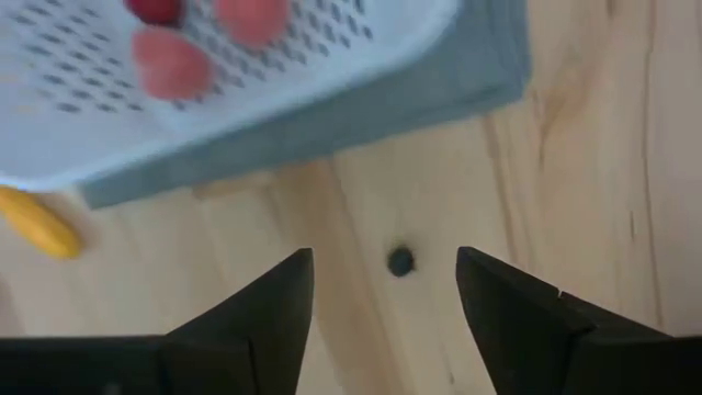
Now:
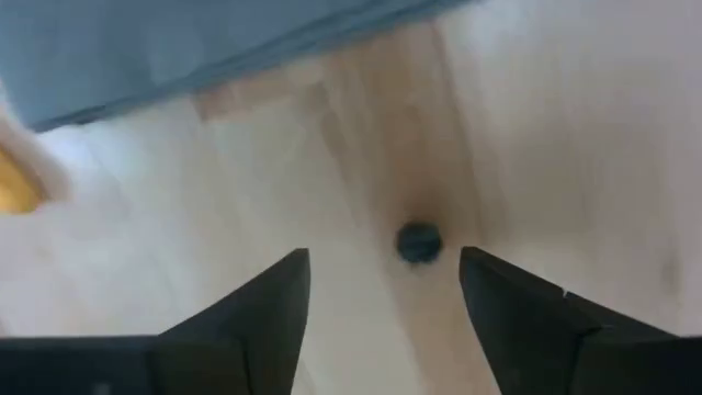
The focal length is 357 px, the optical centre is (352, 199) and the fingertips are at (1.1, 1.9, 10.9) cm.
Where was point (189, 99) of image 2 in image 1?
[188, 189]
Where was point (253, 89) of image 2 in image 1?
[230, 185]
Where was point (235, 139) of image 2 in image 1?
[217, 213]
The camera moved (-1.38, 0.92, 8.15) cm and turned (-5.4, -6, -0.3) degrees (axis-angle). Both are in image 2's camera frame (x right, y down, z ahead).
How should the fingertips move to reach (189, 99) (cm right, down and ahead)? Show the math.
In image 1: (188, 189)
Lens distortion: small
Corrected for the turn = (188, 189) rotated by (5.4, 6, 0.3) degrees = (231, 155)
Disparity in y = 155 - 99 = 56 px
Pixels from centre = 155 - 199 = -44 px
Depth = (focal length * move down - pixels from centre * move ahead) / disparity = (357 * 0.92 - (-44) * 8.15) / 56 = (328.44 - (-358.6)) / 56 = 687.04 / 56 = 12.3 cm
Right of the camera = (x - centre x) * depth / focal length = (189 - 352) * 12.3 / 357 = -5.6 cm
Down from the camera = (y - centre y) * depth / focal length = (99 - 199) * 12.3 / 357 = -3.4 cm
Offset = (right, down, depth) - fingertips = (-5.6, -3.4, 12.3) - (1.1, 1.9, 10.9) = (-6.7, -5.3, 1.4) cm
If I closed now, would that point be between the fingertips? no
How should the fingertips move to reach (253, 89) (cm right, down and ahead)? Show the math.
In image 1: (230, 185)
Lens distortion: small
Corrected for the turn = (230, 185) rotated by (5.4, 6, 0.3) degrees = (270, 151)
Disparity in y = 151 - 89 = 62 px
Pixels from centre = 151 - 199 = -48 px
Depth = (focal length * move down - pixels from centre * move ahead) / disparity = (357 * 0.92 - (-48) * 8.15) / 62 = (328.44 - (-391.2)) / 62 = 719.64 / 62 = 11.6 cm
Right of the camera = (x - centre x) * depth / focal length = (253 - 352) * 11.6 / 357 = -3.2 cm
Down from the camera = (y - centre y) * depth / focal length = (89 - 199) * 11.6 / 357 = -3.6 cm
Offset = (right, down, depth) - fingertips = (-3.2, -3.6, 11.6) - (1.1, 1.9, 10.9) = (-4.3, -5.5, 0.7) cm
If I closed now, would that point be between the fingertips? no
